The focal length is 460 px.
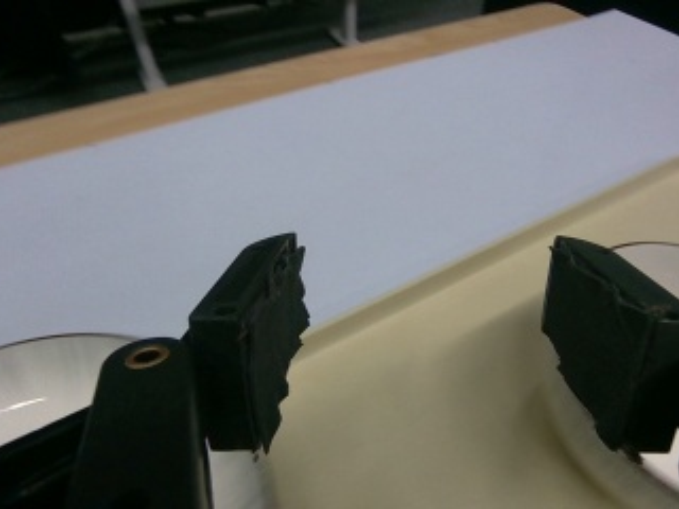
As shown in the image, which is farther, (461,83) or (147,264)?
(461,83)

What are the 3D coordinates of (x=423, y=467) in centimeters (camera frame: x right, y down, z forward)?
(3.7, 9.4, 20.0)

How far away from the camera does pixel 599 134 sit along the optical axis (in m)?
0.370

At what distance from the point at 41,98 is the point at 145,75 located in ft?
1.010

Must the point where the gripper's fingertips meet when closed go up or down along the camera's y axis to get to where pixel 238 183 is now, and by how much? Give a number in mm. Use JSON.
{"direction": "up", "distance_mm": 58}

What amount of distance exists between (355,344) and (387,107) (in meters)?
0.242

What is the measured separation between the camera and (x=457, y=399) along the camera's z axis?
22.0cm

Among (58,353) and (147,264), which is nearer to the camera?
(58,353)

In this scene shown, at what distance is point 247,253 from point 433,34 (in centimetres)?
54.3

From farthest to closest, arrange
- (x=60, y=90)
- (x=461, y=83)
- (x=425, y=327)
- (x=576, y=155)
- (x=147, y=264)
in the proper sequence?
1. (x=60, y=90)
2. (x=461, y=83)
3. (x=576, y=155)
4. (x=147, y=264)
5. (x=425, y=327)

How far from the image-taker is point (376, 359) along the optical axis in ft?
0.773

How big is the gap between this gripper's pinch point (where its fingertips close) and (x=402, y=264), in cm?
17.0

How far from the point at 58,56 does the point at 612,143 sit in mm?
1588

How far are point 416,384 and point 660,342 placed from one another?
0.169 meters

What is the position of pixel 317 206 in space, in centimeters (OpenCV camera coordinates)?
(-1.4, -3.2, 31.7)

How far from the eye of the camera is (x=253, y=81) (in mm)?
470

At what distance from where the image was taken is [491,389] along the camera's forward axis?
0.728 feet

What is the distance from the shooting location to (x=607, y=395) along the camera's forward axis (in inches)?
2.91

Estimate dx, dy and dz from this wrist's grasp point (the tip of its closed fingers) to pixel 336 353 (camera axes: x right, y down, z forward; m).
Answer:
(-0.021, 0.043, 0.126)

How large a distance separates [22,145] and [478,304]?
39.5cm

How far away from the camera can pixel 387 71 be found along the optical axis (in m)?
0.449

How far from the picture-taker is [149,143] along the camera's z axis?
0.372 meters

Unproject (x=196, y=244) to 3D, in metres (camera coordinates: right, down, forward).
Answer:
(-0.088, -0.006, 0.297)

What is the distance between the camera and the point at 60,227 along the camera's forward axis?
0.310 m

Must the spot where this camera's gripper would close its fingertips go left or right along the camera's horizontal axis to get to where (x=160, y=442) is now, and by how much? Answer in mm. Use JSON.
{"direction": "left", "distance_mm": 41}

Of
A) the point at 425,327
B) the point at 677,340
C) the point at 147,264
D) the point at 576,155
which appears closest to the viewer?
the point at 677,340

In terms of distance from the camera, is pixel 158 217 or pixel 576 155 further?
pixel 576 155
